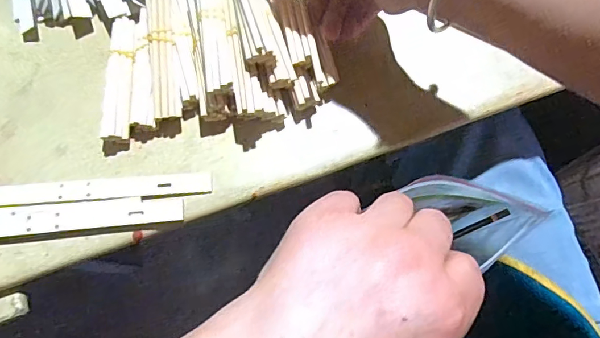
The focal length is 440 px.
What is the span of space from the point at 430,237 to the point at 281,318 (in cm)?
8.2

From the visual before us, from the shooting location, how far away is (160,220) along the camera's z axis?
0.33 metres

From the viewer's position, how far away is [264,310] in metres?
0.20

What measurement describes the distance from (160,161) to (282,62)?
0.398 ft

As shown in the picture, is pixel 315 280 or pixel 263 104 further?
pixel 263 104

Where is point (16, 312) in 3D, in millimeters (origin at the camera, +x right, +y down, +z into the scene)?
(-207, 104, 329)

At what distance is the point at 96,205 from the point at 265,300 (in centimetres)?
18.9

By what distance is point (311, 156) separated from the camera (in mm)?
349

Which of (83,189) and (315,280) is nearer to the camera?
(315,280)

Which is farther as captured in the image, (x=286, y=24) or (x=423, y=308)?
(x=286, y=24)

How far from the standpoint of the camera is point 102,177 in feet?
1.12

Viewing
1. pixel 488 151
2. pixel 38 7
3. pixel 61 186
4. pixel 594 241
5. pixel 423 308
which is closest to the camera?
pixel 423 308

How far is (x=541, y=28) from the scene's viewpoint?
22.7 centimetres

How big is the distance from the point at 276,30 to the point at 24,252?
245mm

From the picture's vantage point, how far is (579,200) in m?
0.68

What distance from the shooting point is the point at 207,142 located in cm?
35.1

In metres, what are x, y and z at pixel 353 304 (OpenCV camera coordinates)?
(0.023, 0.058, 0.193)

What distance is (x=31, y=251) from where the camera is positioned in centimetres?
32.0

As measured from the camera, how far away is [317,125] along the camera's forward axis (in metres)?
0.35

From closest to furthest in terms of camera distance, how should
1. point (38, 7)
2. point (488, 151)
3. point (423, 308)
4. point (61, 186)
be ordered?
point (423, 308) → point (61, 186) → point (38, 7) → point (488, 151)

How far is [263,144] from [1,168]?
20.1 centimetres

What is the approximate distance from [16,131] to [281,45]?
22.2 cm

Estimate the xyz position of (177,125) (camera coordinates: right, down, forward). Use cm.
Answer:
(-9.8, -3.5, 35.2)
